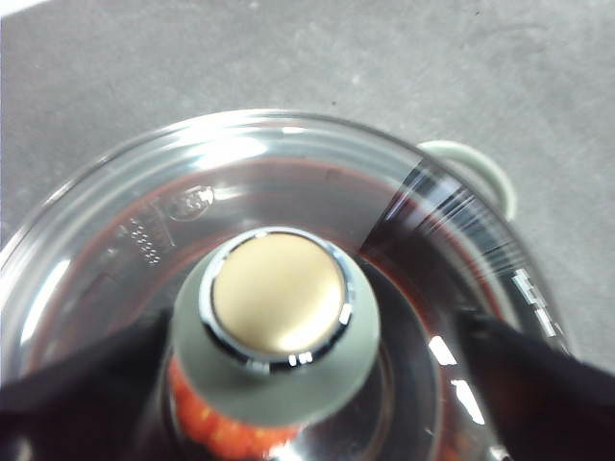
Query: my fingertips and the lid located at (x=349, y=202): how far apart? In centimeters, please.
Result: 12.6 centimeters
